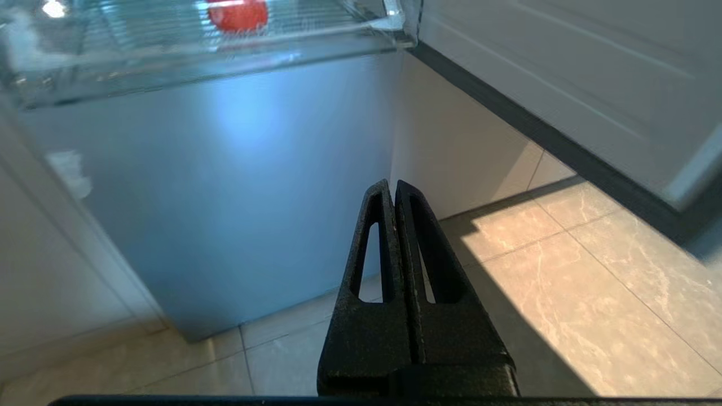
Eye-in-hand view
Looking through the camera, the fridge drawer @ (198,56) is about 42.1cm away.
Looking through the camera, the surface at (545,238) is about 132.0cm away.
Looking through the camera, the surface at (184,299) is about 89.6cm away.
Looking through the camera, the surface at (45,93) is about 37.6cm away.
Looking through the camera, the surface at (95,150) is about 58.5cm away.
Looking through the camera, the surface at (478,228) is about 135.1cm away.
